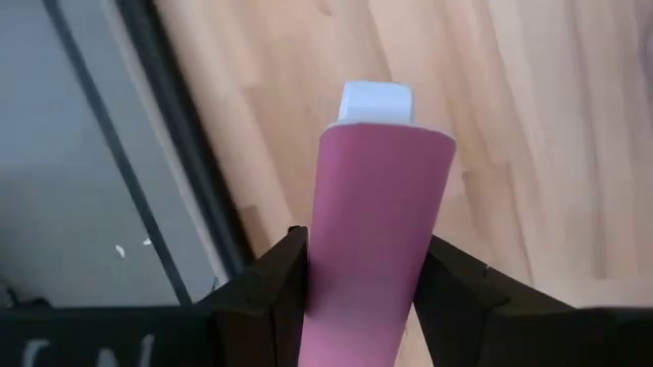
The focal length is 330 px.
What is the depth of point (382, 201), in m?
0.071
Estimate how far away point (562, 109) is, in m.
0.165
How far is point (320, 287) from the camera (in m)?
0.085
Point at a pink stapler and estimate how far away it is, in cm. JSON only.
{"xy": [372, 218], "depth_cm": 7.3}
